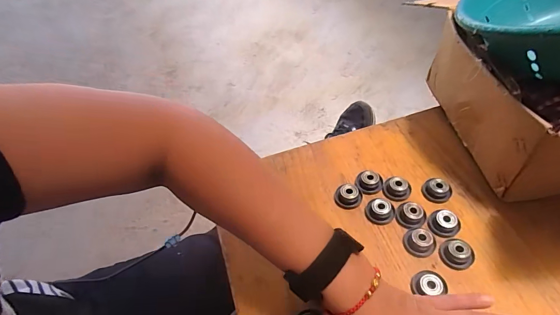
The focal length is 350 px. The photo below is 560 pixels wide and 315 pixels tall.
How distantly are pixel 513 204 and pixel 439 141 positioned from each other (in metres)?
0.120

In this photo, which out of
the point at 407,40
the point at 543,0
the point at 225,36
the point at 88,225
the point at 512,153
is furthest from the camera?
the point at 225,36

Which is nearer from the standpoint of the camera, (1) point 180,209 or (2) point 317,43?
(1) point 180,209

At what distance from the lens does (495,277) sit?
14.11 inches

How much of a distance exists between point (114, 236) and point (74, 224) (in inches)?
4.93

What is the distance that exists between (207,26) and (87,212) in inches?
45.57

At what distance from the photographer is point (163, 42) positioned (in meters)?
1.811

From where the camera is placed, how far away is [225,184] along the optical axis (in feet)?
0.890

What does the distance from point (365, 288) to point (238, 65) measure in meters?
1.434

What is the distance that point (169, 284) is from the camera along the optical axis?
1.935ft

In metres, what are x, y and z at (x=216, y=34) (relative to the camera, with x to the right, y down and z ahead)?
(-0.316, -0.610, 1.745)

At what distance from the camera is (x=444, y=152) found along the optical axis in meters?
0.473

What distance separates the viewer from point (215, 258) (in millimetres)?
654

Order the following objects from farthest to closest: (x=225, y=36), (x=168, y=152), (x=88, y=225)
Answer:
(x=225, y=36) → (x=88, y=225) → (x=168, y=152)

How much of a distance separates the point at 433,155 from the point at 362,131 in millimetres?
101

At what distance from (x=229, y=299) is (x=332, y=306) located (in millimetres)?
390

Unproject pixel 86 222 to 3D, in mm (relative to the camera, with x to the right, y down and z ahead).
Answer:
(-572, 192, 1033)

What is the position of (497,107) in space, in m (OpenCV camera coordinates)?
(0.235, -0.054, 0.380)

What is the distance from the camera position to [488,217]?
0.402m

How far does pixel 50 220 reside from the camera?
1022 mm

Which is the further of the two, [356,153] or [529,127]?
[356,153]

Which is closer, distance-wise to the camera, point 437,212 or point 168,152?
point 168,152

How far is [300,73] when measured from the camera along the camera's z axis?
1418 millimetres
